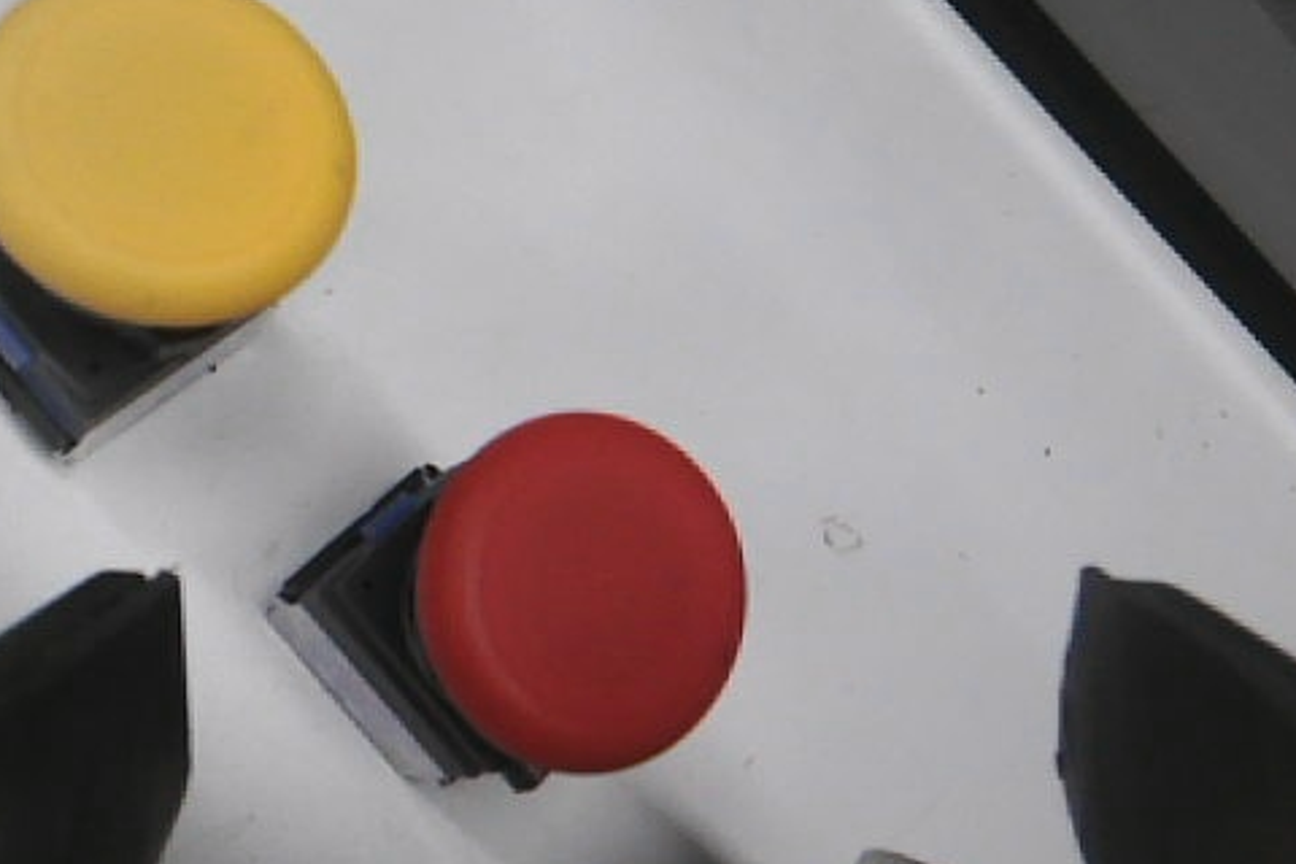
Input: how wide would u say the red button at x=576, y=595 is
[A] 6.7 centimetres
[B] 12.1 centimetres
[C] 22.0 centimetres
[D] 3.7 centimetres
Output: [D] 3.7 centimetres
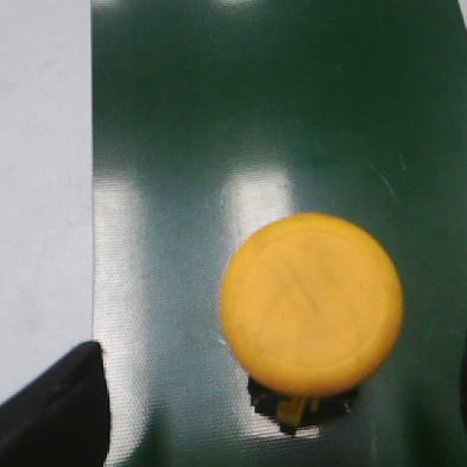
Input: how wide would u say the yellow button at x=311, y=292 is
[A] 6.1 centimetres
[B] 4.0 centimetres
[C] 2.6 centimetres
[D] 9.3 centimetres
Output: [C] 2.6 centimetres
